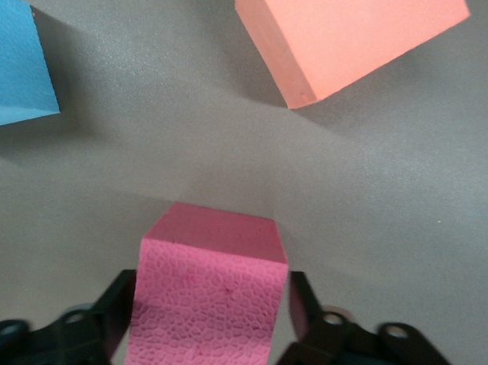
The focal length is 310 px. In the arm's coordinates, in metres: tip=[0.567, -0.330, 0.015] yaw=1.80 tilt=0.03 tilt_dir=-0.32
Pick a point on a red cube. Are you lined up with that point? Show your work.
Red cube: pixel (210, 296)
Spot straight below the gripper: (212, 293)
Error right in the image ≈ 0.002 m
Error up in the image ≈ 0.018 m
Image right, in the arm's axes = (cos(yaw), sin(yaw)) = (cos(1.80), sin(1.80)) = (-0.227, 0.974)
Image up, in the arm's axes = (-sin(yaw), cos(yaw)) = (-0.974, -0.227)
Move = error right × image right + error up × image up = 0.002 × (-0.227, 0.974) + 0.018 × (-0.974, -0.227) = (-0.018, -0.002) m
Target = tip + move = (0.567, -0.330) + (-0.018, -0.002) = (0.549, -0.332) m
Distance to move = √((-0.018)² + (-0.002)²) = 0.018 m
Lined up (within 0.02 m)? 0.018 < 0.02, so yes
